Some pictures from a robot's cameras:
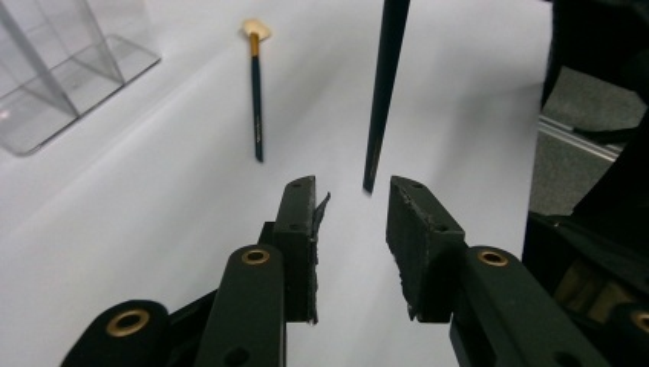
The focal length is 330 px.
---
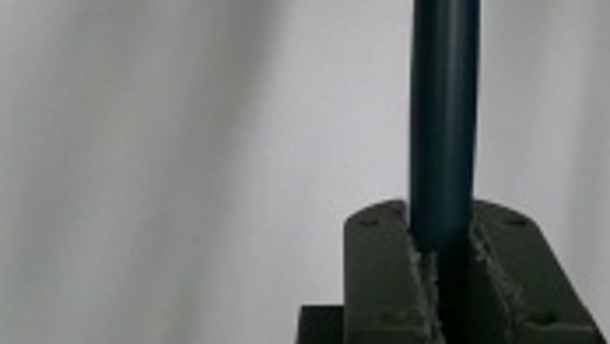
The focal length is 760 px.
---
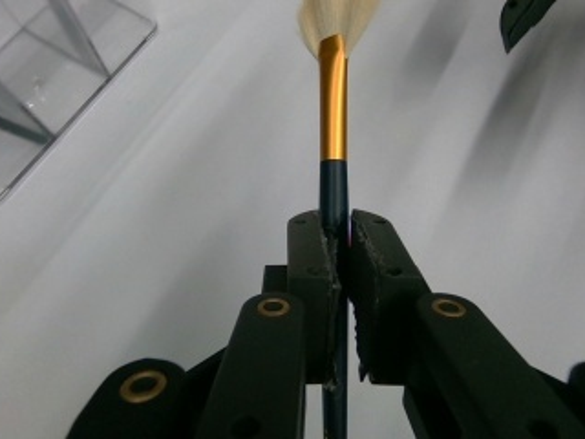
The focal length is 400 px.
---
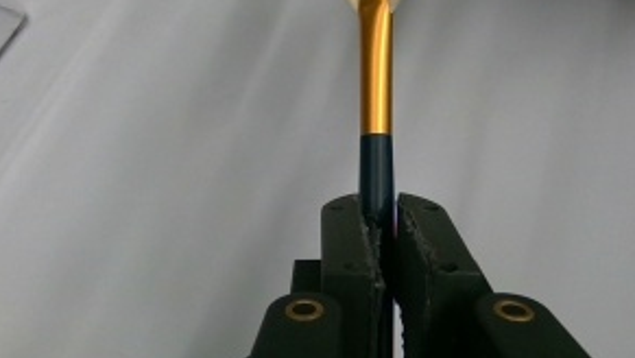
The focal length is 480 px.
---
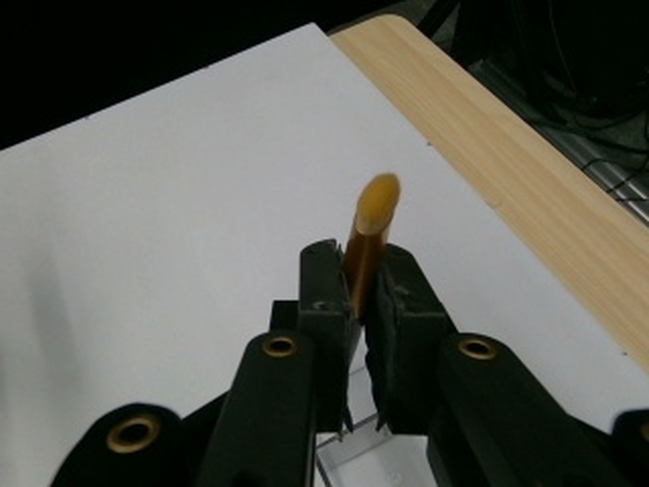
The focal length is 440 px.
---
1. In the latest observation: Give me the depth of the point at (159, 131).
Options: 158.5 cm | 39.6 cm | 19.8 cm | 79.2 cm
39.6 cm
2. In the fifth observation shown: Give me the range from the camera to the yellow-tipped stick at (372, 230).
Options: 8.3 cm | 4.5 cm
8.3 cm
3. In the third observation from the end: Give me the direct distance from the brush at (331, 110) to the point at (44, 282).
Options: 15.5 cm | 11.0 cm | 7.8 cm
15.5 cm
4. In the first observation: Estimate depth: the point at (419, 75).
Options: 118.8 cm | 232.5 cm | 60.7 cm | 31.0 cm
31.0 cm
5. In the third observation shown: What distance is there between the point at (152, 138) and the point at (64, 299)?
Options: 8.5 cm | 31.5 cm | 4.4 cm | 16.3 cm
8.5 cm
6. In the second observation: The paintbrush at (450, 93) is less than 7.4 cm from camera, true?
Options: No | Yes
No
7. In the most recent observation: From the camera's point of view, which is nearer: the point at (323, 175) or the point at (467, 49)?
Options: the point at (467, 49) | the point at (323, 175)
the point at (323, 175)
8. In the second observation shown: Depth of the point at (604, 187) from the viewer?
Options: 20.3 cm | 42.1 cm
20.3 cm
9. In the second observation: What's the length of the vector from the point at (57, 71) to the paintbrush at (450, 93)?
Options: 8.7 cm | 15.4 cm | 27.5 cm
15.4 cm
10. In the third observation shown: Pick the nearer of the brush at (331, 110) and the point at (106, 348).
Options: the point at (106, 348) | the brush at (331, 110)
the brush at (331, 110)
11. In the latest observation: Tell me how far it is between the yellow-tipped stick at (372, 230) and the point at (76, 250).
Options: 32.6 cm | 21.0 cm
32.6 cm
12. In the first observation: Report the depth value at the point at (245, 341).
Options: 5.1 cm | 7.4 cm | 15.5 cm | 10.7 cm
5.1 cm
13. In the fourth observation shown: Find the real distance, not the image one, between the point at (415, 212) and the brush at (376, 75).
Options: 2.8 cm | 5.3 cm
2.8 cm
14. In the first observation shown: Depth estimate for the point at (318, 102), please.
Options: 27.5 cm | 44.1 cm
27.5 cm
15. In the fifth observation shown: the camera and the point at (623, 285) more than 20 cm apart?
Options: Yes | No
Yes
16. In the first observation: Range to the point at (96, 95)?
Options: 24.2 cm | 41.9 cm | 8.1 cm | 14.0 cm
24.2 cm
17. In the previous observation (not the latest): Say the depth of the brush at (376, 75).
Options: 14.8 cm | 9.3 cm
9.3 cm
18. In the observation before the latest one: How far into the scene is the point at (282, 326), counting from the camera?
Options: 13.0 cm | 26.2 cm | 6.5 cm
6.5 cm
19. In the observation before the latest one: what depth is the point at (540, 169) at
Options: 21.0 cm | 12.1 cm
21.0 cm
